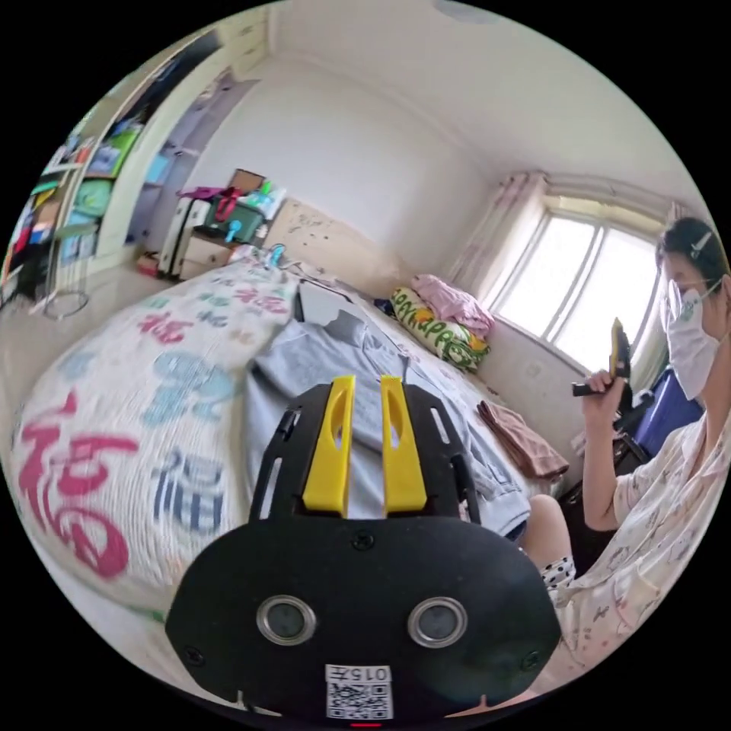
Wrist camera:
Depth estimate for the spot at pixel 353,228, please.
6.8 feet.
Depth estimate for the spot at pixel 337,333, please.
2.5 feet.
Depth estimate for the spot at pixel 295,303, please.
3.1 feet.
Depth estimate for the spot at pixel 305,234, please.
6.3 feet.
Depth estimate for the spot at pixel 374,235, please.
7.2 feet.
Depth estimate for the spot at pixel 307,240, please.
6.4 feet.
